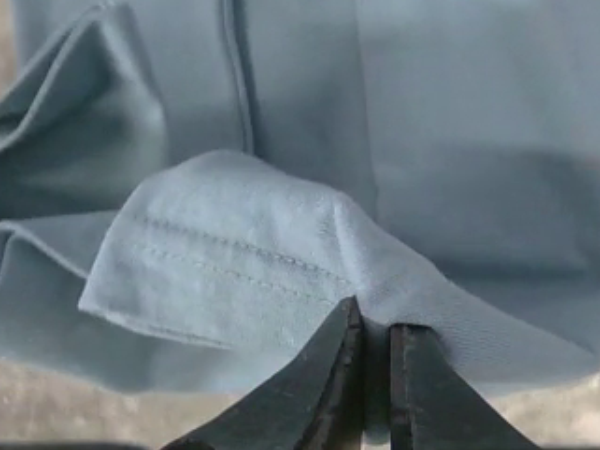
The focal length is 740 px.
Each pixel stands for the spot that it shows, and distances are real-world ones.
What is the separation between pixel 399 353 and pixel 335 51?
0.19 metres

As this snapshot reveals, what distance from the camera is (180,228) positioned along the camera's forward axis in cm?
17.5

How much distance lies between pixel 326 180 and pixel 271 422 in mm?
214

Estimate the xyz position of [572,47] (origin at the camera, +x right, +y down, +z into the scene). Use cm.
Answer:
(9.0, -5.9, 23.3)

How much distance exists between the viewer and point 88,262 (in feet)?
0.66

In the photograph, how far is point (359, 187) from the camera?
288 millimetres

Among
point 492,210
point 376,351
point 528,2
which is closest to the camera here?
point 376,351

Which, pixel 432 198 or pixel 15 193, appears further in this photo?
pixel 432 198

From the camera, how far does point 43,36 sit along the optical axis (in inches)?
13.81

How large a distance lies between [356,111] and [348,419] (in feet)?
0.60

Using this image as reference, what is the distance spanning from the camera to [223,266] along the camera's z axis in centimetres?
17.0

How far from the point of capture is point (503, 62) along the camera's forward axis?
24.6 centimetres

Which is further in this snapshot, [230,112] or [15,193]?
[230,112]

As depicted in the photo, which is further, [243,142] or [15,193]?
[243,142]

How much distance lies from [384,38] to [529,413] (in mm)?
153

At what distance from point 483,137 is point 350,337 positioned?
156 millimetres

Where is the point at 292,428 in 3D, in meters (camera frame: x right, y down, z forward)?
(-0.001, 0.023, 0.084)

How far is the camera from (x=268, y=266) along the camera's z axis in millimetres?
162

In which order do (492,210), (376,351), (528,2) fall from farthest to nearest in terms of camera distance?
(492,210), (528,2), (376,351)

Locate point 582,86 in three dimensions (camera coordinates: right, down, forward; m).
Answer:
(0.094, -0.046, 0.234)

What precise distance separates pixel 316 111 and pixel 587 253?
0.12 m

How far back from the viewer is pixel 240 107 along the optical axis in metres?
0.30

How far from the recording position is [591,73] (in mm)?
232
